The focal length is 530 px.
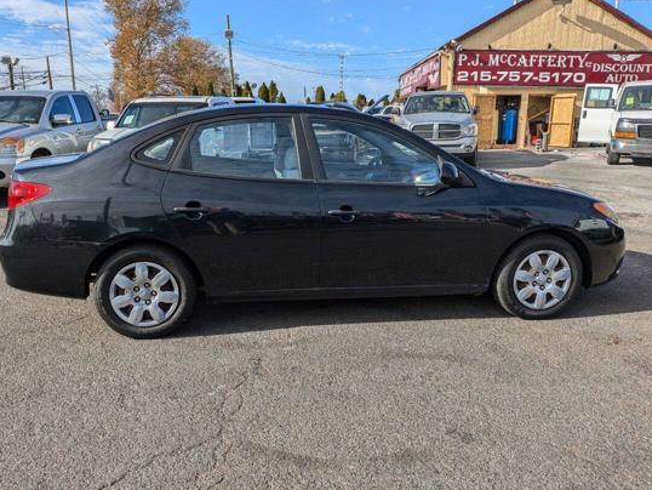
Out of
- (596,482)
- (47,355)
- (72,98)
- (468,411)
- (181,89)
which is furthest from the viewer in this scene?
(181,89)

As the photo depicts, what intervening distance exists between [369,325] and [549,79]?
22896mm

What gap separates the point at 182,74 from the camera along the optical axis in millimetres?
51383

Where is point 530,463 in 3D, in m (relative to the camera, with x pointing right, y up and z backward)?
(0.96, -1.03, -2.53)

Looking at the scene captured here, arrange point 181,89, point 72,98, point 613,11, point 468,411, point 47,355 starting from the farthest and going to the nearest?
point 181,89, point 613,11, point 72,98, point 47,355, point 468,411

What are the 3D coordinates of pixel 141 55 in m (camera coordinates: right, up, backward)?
(-17.29, 17.74, -49.34)

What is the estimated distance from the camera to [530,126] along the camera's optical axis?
2397cm

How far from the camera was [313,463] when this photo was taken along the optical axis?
8.19ft

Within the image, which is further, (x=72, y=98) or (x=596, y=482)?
(x=72, y=98)

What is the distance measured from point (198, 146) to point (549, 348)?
2817mm

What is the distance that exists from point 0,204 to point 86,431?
775 cm

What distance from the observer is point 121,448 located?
257cm

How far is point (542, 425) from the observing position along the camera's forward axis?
2.84 metres

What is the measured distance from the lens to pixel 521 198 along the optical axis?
4.06 meters

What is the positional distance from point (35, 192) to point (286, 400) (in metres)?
2.24

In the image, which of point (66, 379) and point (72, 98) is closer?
point (66, 379)

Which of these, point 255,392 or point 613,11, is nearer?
point 255,392

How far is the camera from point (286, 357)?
3550 millimetres

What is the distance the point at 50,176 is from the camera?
11.9 feet

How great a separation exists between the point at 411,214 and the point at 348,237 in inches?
19.3

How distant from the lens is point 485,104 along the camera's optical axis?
23.1 meters

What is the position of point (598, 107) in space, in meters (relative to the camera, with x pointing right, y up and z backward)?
(10.25, 5.19, -20.47)

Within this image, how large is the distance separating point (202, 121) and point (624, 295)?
12.9 feet
